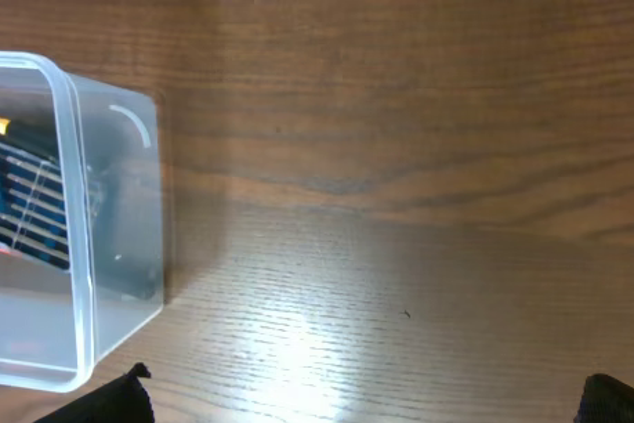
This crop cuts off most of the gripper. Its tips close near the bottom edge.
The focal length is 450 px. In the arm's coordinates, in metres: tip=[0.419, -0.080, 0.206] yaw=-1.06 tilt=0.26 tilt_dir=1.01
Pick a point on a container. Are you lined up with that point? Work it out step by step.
Container: pixel (28, 318)
Where the gripper would land: (403, 236)
Gap right in the image ≈ -0.310 m
Gap up in the image ≈ -0.079 m
Image right, in the arm's axes = (cos(yaw), sin(yaw)) = (cos(-1.06), sin(-1.06)) = (0.489, -0.872)
Image up, in the arm's axes = (-sin(yaw), cos(yaw)) = (0.872, 0.489)
Move = gap right * image right + gap up * image up = -0.310 * (0.489, -0.872) + (-0.079) * (0.872, 0.489) = (-0.220, 0.232) m
Goal = tip + move = (0.419, -0.080) + (-0.220, 0.232) = (0.199, 0.152) m
Length of the move = sqrt((-0.220)^2 + 0.232^2) = 0.320 m
Lined up (within 0.02 m)? 0.320 >= 0.02, so no
